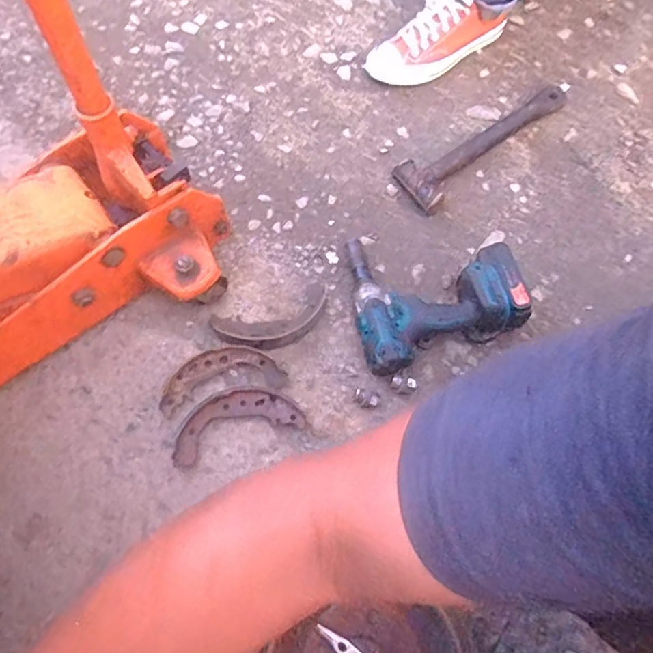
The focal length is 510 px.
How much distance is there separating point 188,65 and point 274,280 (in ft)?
1.51

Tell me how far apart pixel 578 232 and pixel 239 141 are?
577 mm

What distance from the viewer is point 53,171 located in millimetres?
665

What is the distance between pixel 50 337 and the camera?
66.3cm

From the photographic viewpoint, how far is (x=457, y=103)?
2.945 feet

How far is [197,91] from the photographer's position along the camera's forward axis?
910 millimetres

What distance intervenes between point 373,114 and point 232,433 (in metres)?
0.59

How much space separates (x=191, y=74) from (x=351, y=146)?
32.3 cm

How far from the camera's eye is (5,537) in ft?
2.11

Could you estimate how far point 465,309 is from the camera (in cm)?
71.2

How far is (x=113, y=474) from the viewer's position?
26.22 inches

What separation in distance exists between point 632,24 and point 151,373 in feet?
3.44

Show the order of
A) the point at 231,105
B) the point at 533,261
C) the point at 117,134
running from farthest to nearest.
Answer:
the point at 231,105
the point at 533,261
the point at 117,134

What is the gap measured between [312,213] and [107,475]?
0.49 meters

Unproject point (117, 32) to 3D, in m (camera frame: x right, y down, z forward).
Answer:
(-0.385, -0.541, 0.945)

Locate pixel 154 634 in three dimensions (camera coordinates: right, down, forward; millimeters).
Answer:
(-83, 148, 246)

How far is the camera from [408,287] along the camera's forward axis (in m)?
0.78

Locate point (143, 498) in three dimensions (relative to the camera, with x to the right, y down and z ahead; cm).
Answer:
(-23.4, 22.0, 65.7)

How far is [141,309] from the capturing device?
749mm

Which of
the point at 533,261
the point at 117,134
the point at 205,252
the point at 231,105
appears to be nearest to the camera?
the point at 117,134

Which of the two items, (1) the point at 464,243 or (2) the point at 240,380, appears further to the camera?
(1) the point at 464,243

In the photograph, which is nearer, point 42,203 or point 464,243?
point 42,203

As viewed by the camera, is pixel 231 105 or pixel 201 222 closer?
pixel 201 222
